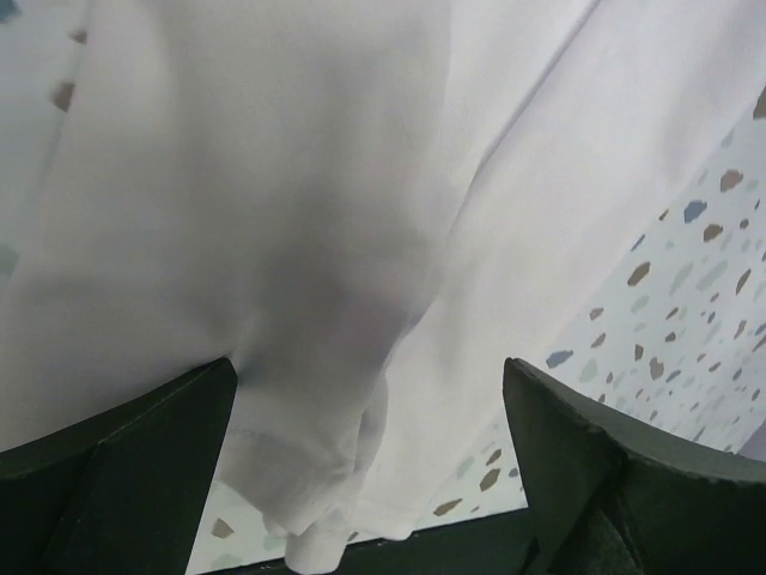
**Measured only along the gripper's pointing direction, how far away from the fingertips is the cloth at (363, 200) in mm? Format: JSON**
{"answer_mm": 31}

